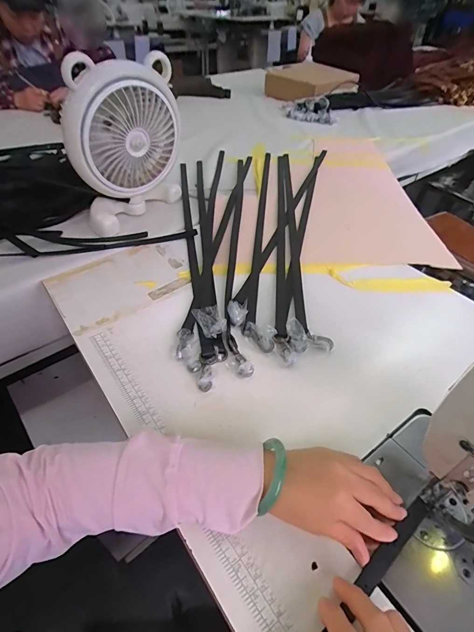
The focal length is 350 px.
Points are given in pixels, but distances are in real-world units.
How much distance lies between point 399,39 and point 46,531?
2.100 metres

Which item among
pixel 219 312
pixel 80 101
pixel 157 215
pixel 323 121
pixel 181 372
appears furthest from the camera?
pixel 323 121

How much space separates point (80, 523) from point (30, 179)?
28.49 inches

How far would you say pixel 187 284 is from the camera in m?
0.576

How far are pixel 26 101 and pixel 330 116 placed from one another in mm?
1178

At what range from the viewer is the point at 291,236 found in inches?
26.38

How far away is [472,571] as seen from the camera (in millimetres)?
303

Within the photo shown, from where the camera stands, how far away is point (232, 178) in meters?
0.881

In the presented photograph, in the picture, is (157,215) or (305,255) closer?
(305,255)

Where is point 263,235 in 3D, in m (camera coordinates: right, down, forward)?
(0.050, -0.155, 0.672)

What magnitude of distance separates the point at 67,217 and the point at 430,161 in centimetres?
118.7

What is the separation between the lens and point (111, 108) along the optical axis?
60.4cm

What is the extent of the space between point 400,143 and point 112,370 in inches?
41.64

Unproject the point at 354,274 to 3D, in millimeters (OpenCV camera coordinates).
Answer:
(200, -70, 597)

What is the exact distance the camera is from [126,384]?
43.8 centimetres

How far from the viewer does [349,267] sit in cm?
60.4

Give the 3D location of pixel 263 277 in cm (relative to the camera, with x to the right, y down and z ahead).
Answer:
(4.4, -6.3, 58.3)

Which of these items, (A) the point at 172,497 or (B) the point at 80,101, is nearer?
(A) the point at 172,497

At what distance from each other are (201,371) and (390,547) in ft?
0.850

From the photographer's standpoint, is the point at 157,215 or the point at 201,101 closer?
the point at 157,215

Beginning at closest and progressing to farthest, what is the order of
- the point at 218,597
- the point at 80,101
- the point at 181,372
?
the point at 218,597 → the point at 181,372 → the point at 80,101

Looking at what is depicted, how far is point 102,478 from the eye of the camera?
314mm

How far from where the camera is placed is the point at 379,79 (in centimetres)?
166.6
